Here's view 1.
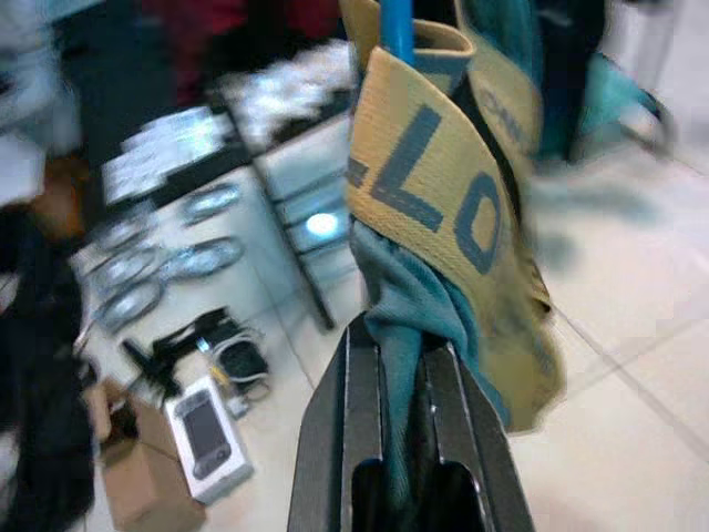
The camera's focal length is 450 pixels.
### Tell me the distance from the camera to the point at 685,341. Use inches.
35.2 inches

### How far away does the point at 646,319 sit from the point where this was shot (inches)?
36.8 inches

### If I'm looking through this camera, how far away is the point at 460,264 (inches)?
3.7 inches

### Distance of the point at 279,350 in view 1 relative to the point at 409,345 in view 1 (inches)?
40.0 inches

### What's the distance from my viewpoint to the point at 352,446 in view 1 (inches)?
2.6 inches

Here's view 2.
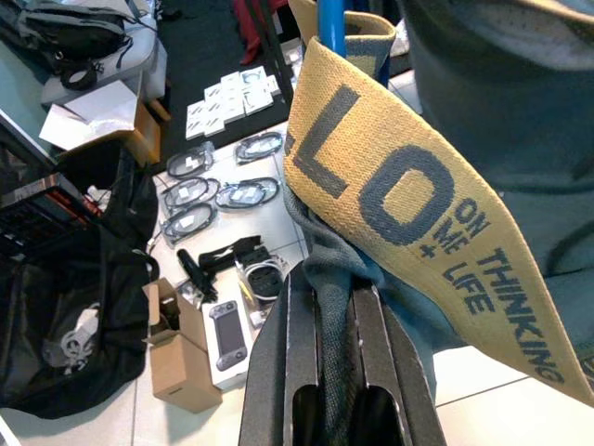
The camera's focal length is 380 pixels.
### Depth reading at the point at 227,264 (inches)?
44.3 inches

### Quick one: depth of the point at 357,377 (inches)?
2.7 inches

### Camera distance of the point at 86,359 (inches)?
39.4 inches

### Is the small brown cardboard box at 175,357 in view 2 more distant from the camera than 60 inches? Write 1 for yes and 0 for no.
0

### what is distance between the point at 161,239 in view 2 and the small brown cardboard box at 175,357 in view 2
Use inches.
21.9 inches

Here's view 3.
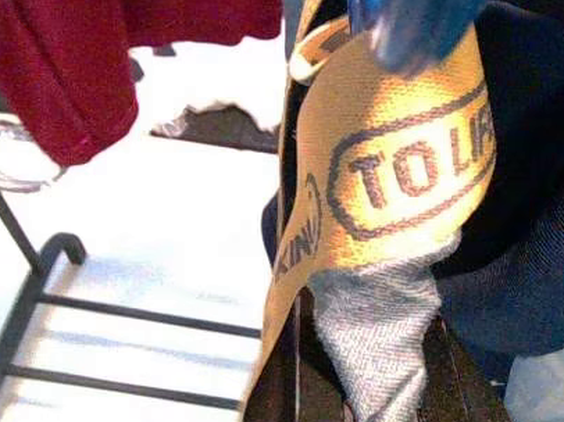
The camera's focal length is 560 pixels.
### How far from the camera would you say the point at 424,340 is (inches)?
3.0 inches

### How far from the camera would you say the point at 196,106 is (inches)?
42.2 inches

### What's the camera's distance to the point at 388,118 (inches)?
2.6 inches

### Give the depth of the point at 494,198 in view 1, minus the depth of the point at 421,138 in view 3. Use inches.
1.5 inches

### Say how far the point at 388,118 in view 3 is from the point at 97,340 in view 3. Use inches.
35.0 inches

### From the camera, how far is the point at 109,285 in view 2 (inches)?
39.5 inches

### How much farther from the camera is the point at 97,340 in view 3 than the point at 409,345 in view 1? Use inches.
31.3 inches

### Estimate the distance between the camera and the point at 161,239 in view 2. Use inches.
50.5 inches

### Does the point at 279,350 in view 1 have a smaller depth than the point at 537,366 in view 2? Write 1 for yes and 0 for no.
0

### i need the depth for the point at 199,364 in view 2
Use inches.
34.6 inches

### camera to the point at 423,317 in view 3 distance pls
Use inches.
2.8 inches

